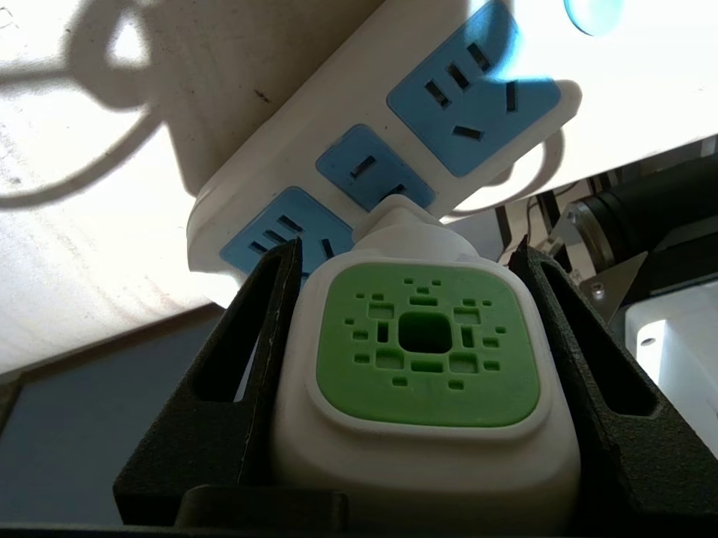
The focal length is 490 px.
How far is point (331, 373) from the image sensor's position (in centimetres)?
7.5

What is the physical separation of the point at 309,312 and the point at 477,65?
9.0 cm

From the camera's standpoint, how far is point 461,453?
68 millimetres

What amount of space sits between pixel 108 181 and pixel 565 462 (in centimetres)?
17.1

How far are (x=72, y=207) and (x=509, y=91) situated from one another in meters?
0.158

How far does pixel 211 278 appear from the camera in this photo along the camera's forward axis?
167mm

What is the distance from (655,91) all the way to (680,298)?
21.7 centimetres

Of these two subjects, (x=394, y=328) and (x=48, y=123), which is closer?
(x=394, y=328)

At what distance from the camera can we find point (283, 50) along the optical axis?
0.486ft

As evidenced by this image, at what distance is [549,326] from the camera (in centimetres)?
9.1

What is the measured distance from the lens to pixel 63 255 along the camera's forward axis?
0.648ft

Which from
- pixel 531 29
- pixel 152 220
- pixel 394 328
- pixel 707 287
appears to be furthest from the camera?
pixel 707 287

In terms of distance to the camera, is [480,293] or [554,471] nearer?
[554,471]

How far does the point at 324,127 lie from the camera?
140mm

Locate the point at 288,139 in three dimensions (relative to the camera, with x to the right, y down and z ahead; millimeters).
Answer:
(-21, -38, 143)

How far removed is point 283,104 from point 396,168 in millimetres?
44

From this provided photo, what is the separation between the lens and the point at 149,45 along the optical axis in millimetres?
144

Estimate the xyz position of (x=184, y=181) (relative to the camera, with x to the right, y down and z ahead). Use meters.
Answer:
(-0.064, -0.032, 0.179)

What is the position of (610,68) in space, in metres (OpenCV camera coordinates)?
(0.089, -0.071, 0.170)

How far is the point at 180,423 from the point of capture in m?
0.073

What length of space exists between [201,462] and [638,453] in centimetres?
6.1

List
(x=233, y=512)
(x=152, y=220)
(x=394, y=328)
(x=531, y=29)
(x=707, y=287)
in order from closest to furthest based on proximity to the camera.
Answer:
(x=233, y=512), (x=394, y=328), (x=531, y=29), (x=152, y=220), (x=707, y=287)
